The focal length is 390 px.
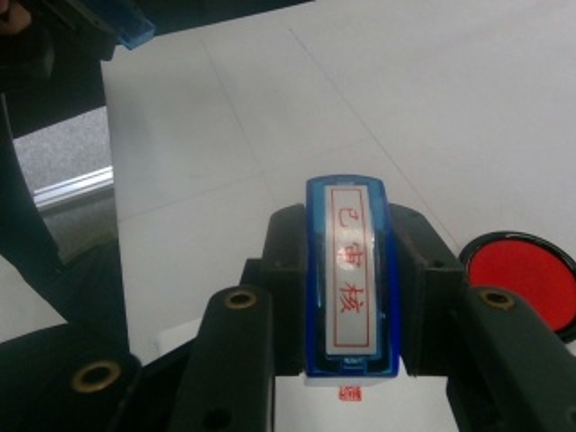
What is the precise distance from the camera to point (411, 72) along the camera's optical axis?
0.351m

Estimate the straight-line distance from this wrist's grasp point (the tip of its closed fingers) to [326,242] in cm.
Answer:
2.3

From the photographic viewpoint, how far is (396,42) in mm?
384

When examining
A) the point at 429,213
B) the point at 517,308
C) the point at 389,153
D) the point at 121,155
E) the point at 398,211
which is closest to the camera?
the point at 517,308

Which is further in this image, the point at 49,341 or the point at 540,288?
the point at 49,341

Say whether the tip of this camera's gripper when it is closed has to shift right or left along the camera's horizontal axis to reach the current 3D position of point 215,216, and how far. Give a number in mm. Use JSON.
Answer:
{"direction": "left", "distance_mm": 65}

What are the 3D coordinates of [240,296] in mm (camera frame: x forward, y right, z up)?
(73, -9, -15)

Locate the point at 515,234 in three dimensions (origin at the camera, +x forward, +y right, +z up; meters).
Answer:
(0.220, 0.133, -0.011)

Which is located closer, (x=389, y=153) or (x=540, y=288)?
(x=540, y=288)

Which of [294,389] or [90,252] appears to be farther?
[90,252]

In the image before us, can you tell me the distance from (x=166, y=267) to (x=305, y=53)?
0.256 metres

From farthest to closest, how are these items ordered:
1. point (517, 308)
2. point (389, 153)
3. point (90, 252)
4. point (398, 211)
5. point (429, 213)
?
1. point (90, 252)
2. point (389, 153)
3. point (429, 213)
4. point (398, 211)
5. point (517, 308)

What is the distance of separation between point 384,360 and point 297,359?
0.019 m

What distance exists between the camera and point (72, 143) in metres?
1.471

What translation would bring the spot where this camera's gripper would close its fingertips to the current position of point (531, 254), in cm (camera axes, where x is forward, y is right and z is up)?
(10.0, 12.2, -1.5)

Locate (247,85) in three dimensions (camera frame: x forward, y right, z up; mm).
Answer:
(364, -37, 121)

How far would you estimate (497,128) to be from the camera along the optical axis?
29.5cm

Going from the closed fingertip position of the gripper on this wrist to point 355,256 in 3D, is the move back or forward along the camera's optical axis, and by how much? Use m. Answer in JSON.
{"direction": "back", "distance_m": 0.025}

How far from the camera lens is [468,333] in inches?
2.56

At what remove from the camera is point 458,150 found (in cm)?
28.5

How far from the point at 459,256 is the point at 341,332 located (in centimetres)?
16.1

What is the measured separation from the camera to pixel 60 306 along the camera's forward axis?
1.060ft

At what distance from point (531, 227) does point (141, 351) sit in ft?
0.800

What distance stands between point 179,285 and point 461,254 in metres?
0.168

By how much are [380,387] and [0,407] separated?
0.668 feet

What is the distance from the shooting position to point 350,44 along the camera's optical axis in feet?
1.282

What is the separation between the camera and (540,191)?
9.99 inches
